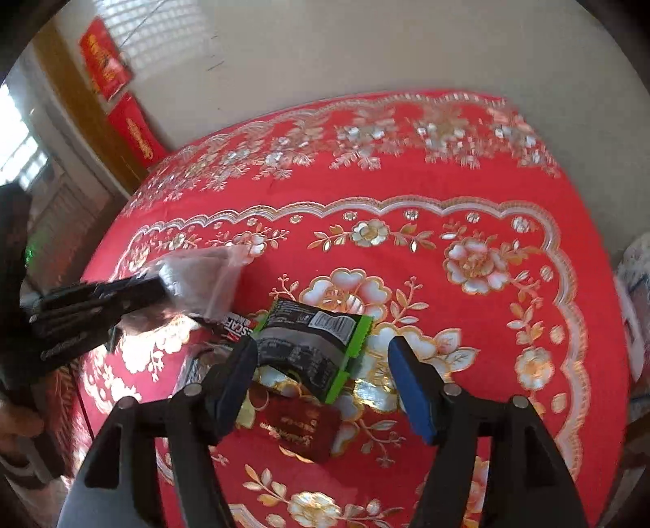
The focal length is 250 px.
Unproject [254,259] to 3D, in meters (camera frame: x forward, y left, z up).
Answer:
(0.213, 0.060, 0.013)

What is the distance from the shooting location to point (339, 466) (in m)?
0.11

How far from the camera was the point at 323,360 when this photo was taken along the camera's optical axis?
0.12 metres

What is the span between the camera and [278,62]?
337 millimetres

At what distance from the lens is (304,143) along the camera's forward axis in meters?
0.31

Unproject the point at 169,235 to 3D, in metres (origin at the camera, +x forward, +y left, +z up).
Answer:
(0.290, 0.206, 0.052)

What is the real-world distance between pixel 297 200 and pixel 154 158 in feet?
2.16

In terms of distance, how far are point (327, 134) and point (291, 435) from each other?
336mm

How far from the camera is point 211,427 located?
0.203ft

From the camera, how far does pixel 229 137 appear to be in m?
0.42

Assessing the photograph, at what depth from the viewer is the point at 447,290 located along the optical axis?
0.15 m

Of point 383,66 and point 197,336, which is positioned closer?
point 197,336

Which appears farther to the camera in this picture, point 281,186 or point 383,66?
point 383,66

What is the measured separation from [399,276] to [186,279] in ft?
0.48

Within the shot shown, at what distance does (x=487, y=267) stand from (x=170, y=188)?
1.614 feet

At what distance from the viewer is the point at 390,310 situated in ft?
0.50

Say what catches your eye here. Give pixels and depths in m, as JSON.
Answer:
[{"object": "dark red packet", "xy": [301, 427], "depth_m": 0.124}, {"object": "black packet", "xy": [313, 345], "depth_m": 0.126}]

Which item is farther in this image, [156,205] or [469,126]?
[156,205]
